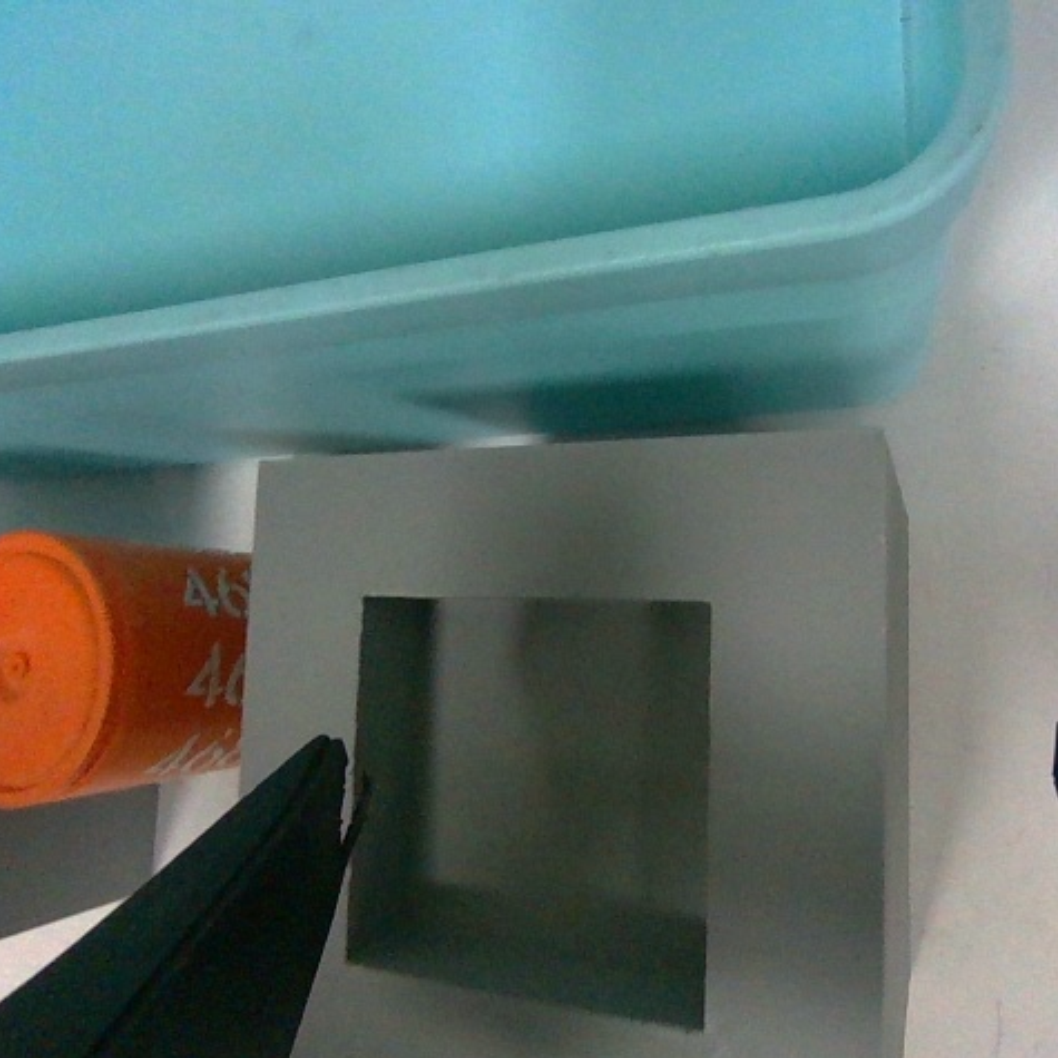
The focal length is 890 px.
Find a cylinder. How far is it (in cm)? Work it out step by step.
Position in the image: (85, 658)
Opposite edges: (75, 795), (89, 540)
Size in the image = √((89 - 75)² + (795 - 540)²) = 255 px
True size ≈ 4.3 cm
Distance from the camera = focal length × true size / size in the image = 890 × 4.3 / 255 = 15.0 cm
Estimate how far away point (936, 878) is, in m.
0.172
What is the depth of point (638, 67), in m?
0.204
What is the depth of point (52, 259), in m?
0.268
